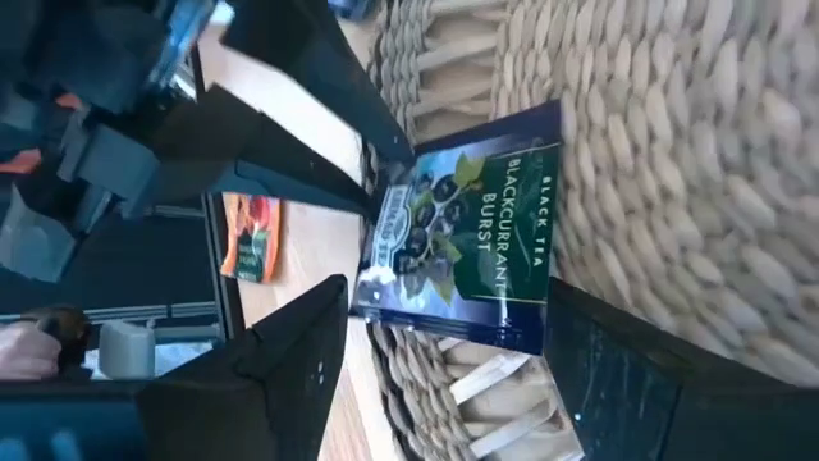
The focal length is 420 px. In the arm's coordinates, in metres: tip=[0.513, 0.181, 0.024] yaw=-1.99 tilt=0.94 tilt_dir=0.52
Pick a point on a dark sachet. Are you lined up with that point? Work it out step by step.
Dark sachet: at (453, 270)
Where the gripper would land if it went straight down: (477, 302)
Gap right in the picture ~ -0.008 m
Gap up in the picture ~ 0.008 m
Picture right, in the arm's axes = (cos(yaw), sin(yaw)) = (cos(-1.99), sin(-1.99)) = (-0.407, -0.913)
Picture up, in the arm's axes = (-sin(yaw), cos(yaw)) = (0.913, -0.407)
Move = gap right * picture right + gap up * picture up = -0.008 * (-0.407, -0.913) + 0.008 * (0.913, -0.407) = (0.011, 0.004) m
Target = tip + move = (0.513, 0.181) + (0.011, 0.004) = (0.524, 0.185) m
Distance to move = sqrt(0.011**2 + 0.004**2) = 0.012 m
Lined up (within 0.02 m)? 0.012 < 0.02, so yes
